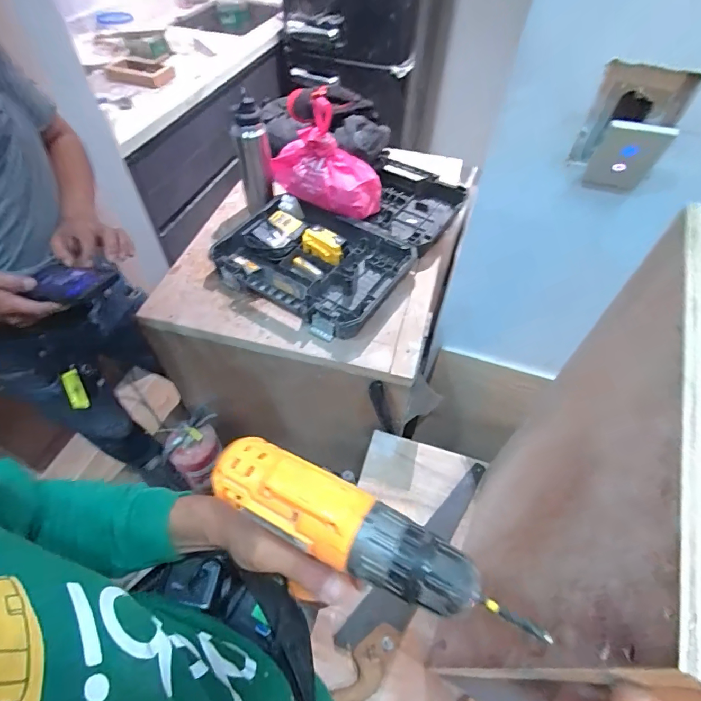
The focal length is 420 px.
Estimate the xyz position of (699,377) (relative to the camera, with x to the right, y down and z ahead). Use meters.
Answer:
(0.237, 0.019, 0.285)

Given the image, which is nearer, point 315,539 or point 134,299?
point 315,539

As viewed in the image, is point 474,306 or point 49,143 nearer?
point 49,143

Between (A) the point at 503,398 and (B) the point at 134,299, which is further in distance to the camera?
(A) the point at 503,398

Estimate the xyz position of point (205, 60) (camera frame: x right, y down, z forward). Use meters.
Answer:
(-0.581, -1.165, 1.681)

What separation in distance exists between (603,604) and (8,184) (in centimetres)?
89.6

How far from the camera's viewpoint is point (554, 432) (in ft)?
1.83

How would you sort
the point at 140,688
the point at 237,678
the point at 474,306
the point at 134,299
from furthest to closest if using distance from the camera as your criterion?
the point at 474,306, the point at 134,299, the point at 237,678, the point at 140,688

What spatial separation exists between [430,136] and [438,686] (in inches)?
79.21

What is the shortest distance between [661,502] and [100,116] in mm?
1451

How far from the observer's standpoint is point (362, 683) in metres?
0.72

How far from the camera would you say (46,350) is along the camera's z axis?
802 millimetres

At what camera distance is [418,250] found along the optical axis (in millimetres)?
1045

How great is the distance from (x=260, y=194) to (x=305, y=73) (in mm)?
855

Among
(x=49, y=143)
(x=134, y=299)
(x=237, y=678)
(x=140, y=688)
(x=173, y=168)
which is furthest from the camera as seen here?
(x=173, y=168)

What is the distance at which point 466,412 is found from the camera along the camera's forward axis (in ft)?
4.08

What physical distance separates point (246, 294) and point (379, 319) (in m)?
0.33

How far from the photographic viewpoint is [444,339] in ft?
3.75

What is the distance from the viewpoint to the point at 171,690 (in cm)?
25.4

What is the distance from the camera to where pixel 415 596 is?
24.0 centimetres

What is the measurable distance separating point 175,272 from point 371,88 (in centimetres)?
120.4

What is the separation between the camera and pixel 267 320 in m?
0.97

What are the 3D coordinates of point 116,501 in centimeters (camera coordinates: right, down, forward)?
(-21.4, 13.8, 38.2)
